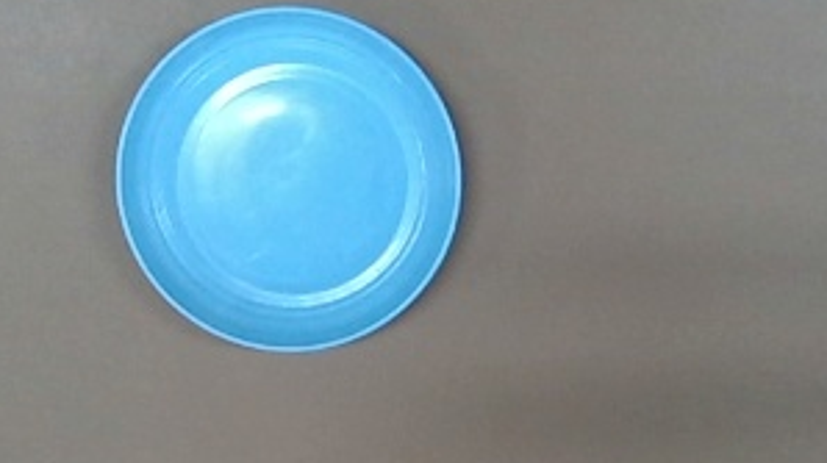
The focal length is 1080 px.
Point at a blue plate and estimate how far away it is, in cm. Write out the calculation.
Position in the image: (287, 151)
Endpoints: (288, 6), (288, 350)
Apparent size = 350 - 6 = 344 px
True size ≈ 19.9 cm
Distance from the camera = focal length · true size / apparent size = 1080 · 19.9 / 344 = 62.5 cm
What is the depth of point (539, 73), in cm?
64.1
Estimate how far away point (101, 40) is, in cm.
63.1
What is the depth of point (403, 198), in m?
0.644
